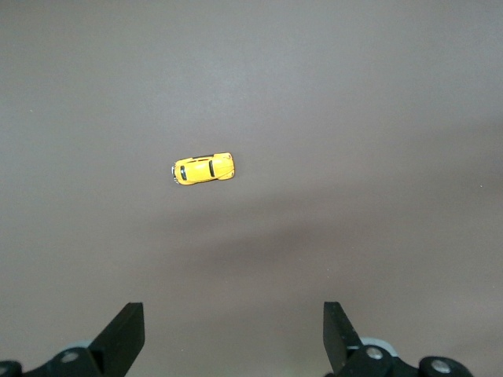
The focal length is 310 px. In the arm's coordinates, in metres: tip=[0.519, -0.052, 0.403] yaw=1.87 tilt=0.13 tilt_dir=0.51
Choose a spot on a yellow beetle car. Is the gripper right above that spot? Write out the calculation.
Yellow beetle car: pixel (191, 170)
Going straight down, the gripper lands at: (241, 178)
Gap right in the picture ≈ -0.086 m
Gap up in the picture ≈ 0.021 m
Picture right, in the arm's axes = (cos(yaw), sin(yaw)) = (cos(1.87), sin(1.87)) = (-0.295, 0.956)
Picture up, in the arm's axes = (-sin(yaw), cos(yaw)) = (-0.956, -0.295)
Move = gap right × picture right + gap up × picture up = -0.086 × (-0.295, 0.956) + 0.021 × (-0.956, -0.295) = (0.005, -0.088) m
New position = tip + move = (0.519, -0.052) + (0.005, -0.088) = (0.524, -0.140) m
Length of the move = √(0.005² + (-0.088)²) = 0.088 m
Lined up (within 0.02 m)? 0.088 ≥ 0.02, so no
